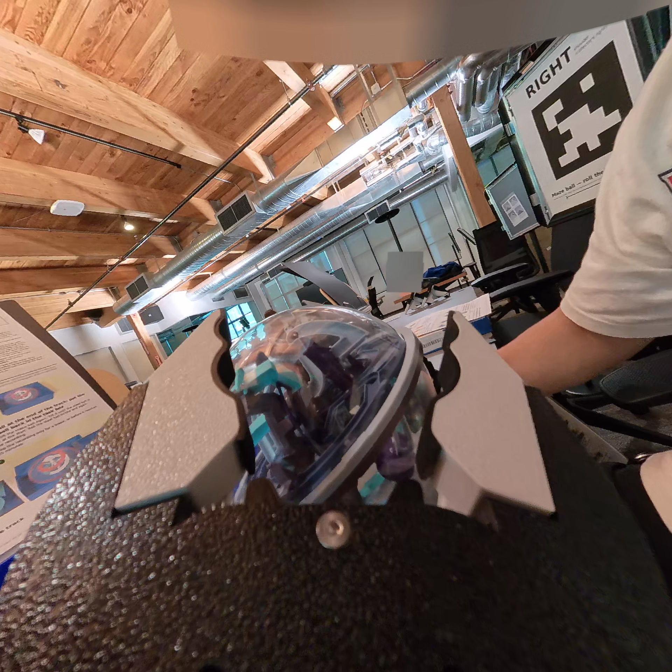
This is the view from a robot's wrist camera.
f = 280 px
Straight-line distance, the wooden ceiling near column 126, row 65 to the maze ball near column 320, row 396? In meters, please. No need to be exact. 3.6
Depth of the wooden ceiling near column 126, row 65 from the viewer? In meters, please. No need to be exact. 2.3
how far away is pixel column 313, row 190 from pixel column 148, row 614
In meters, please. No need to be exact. 5.2
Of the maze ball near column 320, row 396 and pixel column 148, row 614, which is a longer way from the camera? maze ball near column 320, row 396
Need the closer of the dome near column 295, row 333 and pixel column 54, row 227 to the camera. dome near column 295, row 333
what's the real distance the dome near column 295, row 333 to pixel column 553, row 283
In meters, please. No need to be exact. 0.9
